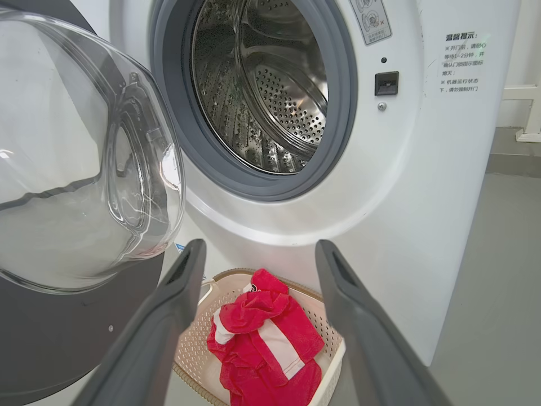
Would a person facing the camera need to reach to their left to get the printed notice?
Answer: Yes.
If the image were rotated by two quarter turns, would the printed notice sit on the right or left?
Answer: Left.
